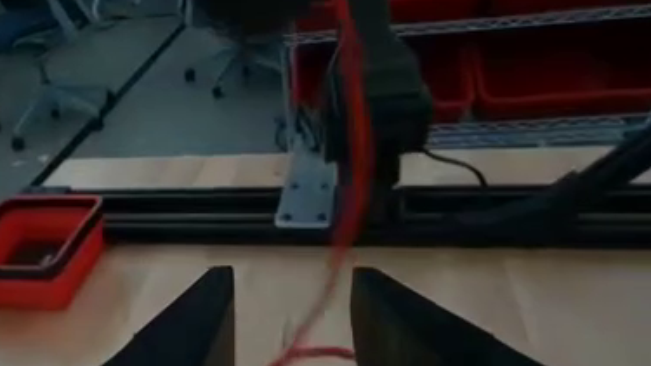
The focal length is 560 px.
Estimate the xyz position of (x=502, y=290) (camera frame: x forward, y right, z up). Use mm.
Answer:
(455, 135, -84)

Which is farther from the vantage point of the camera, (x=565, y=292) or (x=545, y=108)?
(x=545, y=108)

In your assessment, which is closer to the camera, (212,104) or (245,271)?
(245,271)

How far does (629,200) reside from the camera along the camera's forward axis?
20.45 inches

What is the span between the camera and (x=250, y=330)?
1.388ft

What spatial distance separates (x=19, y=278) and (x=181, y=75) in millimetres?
3005

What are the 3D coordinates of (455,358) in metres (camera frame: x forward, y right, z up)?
(0.072, 0.016, -0.022)

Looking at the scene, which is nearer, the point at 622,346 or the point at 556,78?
the point at 622,346

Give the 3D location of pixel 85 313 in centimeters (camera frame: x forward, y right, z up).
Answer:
(44.5, -20.1, -10.9)

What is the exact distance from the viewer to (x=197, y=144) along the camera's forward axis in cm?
243.0

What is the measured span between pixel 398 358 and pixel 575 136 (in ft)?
5.848

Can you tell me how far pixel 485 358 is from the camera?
73mm

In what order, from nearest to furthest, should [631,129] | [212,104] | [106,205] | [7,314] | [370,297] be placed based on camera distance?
[370,297] → [7,314] → [106,205] → [631,129] → [212,104]

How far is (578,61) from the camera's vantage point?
1.892 m

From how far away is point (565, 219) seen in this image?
49.3cm

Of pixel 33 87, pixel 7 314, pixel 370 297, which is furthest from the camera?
pixel 33 87

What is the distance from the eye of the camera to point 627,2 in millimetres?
1702

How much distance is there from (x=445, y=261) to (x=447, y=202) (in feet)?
0.214

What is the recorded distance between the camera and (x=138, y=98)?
3.008m

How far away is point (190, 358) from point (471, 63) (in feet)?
6.268

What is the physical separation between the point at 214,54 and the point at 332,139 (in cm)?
327.0

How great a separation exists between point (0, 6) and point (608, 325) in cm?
306.9

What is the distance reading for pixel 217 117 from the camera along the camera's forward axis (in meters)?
2.689
